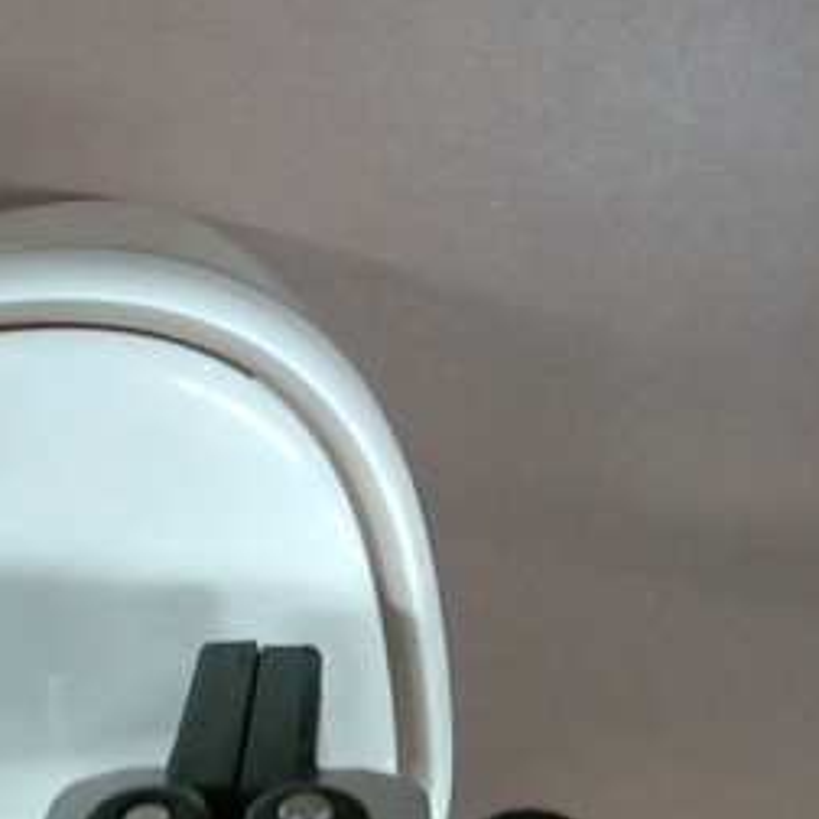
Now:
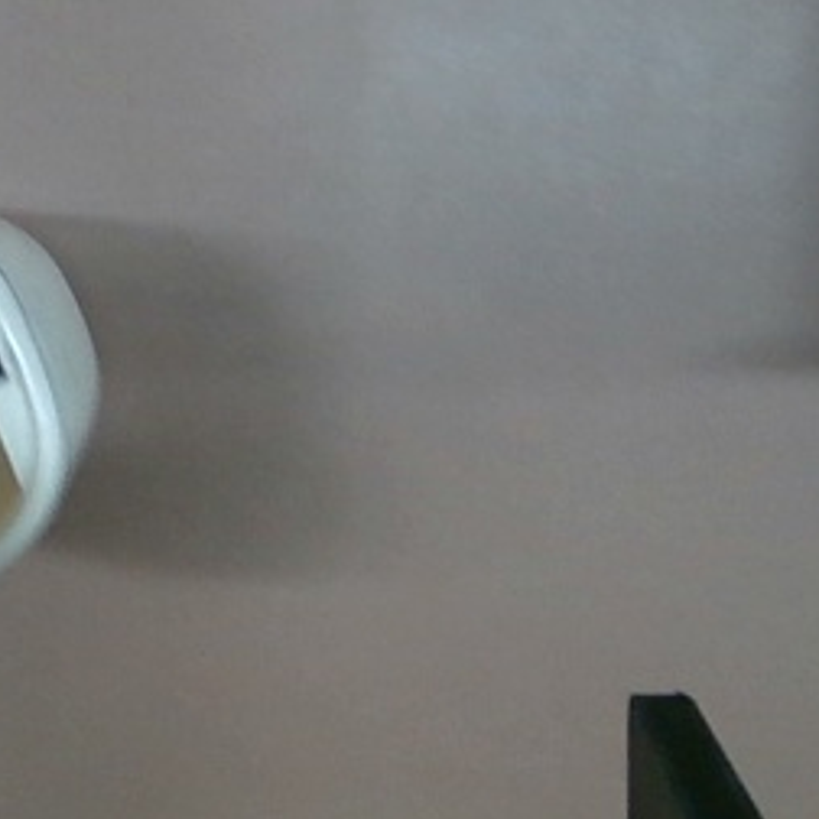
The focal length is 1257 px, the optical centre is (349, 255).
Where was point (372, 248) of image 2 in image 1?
[794, 412]
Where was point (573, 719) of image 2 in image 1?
out of view
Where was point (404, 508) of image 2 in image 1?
[734, 818]
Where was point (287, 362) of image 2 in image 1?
[618, 572]
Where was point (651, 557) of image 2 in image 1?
out of view
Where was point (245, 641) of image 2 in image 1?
out of view
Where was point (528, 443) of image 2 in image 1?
out of view
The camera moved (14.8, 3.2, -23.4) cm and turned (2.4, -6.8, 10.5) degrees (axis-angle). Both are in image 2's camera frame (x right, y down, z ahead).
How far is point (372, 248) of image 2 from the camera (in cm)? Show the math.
Same point in image 1: (794, 412)
Lens distortion: small
With the camera's turn undone = (794, 412) rotated by (-2.4, 6.8, -10.5) degrees = (1000, 372)
Parallax in x = 1000 − 372 = 628 px
Pixels from centre = 1000 − 349 = 651 px
Depth = (focal length × move right − pixels from centre × move ahead) ÷ parallax = (1257 × 14.8 − 651 × (-23.4)) ÷ 628 = (18603.6 − (-15233.4)) ÷ 628 = 33837 ÷ 628 = 53.9 cm
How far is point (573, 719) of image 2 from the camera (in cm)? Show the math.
Same point in image 1: out of view, so can't triangulate
Estimated depth ≈ 57.0 cm
